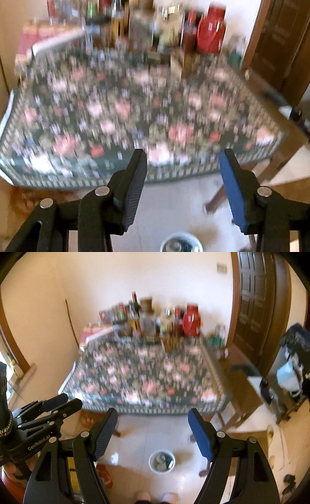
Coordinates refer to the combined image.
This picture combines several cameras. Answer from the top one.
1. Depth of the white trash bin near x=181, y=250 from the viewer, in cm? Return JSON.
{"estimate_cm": 79.2}
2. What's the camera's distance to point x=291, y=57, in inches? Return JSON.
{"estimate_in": 57.1}
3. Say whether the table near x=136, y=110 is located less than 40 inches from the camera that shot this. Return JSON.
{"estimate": true}
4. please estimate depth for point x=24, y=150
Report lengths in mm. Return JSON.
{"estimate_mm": 372}
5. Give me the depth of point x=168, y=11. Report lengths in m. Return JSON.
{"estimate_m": 0.810}
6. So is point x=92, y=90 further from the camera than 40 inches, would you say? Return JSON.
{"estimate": false}
